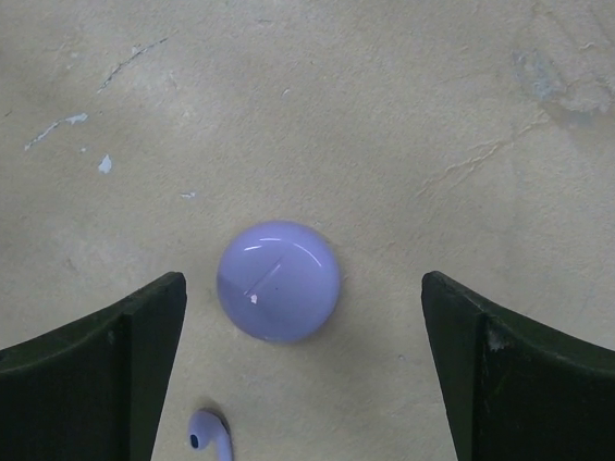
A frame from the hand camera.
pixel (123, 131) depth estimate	17.8cm
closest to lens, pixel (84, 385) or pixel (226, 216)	pixel (84, 385)
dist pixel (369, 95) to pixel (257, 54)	4.9cm
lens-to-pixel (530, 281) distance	18.7cm
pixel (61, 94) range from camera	17.6cm
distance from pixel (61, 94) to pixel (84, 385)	14.1cm
